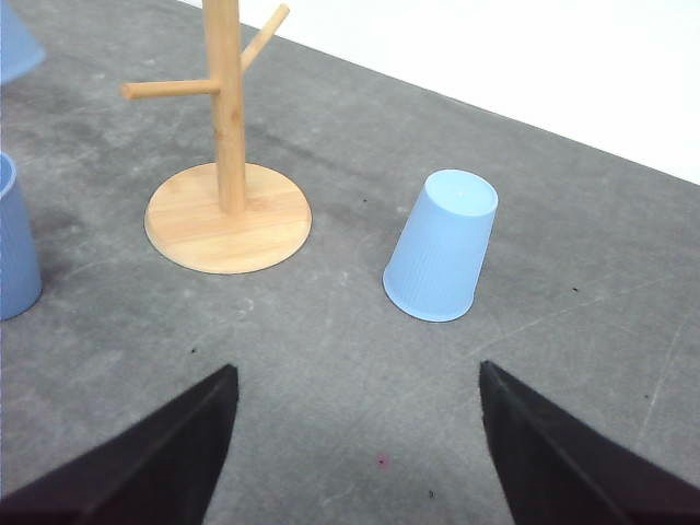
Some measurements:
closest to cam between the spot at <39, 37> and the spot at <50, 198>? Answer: The spot at <50, 198>.
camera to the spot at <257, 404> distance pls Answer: 34.7 centimetres.
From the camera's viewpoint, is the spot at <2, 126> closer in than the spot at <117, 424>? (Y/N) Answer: N.
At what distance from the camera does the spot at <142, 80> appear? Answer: 62.7 centimetres.
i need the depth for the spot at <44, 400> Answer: 32.8 centimetres.
